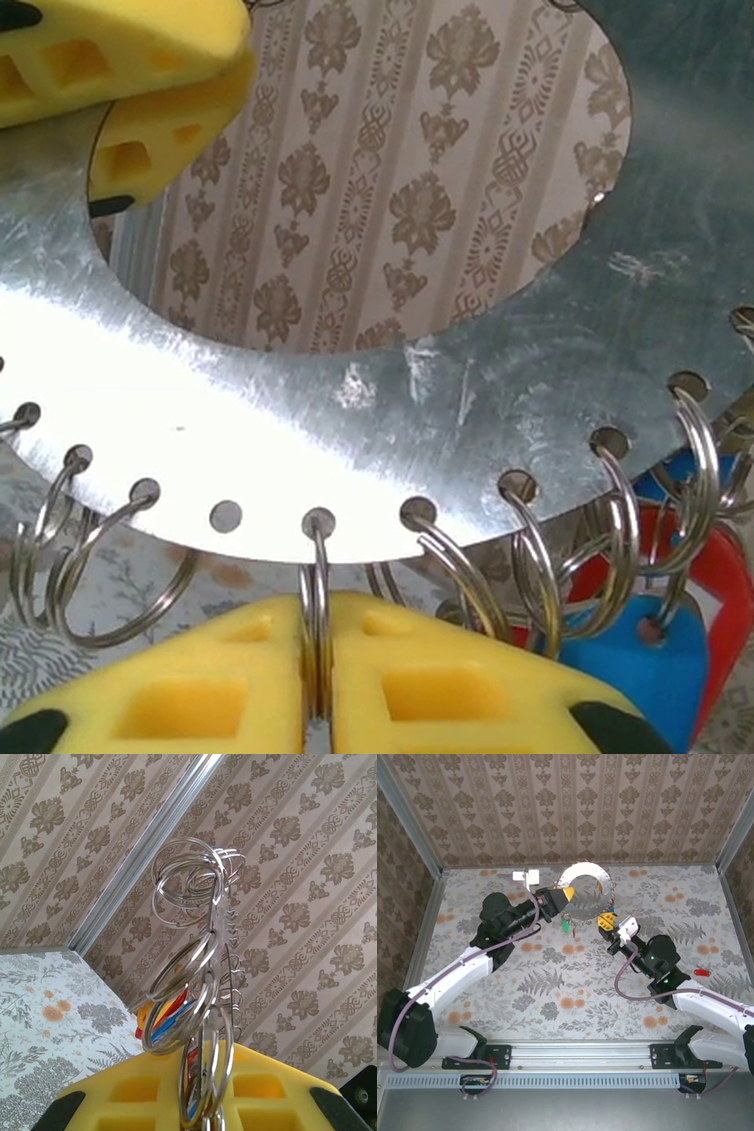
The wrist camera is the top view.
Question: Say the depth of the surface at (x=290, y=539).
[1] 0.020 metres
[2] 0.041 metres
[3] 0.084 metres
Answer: [3] 0.084 metres

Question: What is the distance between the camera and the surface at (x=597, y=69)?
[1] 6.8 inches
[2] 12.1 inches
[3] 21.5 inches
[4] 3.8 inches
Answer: [3] 21.5 inches

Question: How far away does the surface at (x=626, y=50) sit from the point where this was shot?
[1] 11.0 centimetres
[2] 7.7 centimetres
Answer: [1] 11.0 centimetres

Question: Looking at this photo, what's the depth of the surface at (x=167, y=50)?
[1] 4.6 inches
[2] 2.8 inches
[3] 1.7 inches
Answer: [1] 4.6 inches

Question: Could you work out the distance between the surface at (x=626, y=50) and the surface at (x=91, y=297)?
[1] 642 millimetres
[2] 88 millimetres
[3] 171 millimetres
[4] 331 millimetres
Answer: [2] 88 millimetres

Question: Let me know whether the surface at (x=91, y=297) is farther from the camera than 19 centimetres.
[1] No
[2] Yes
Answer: [1] No

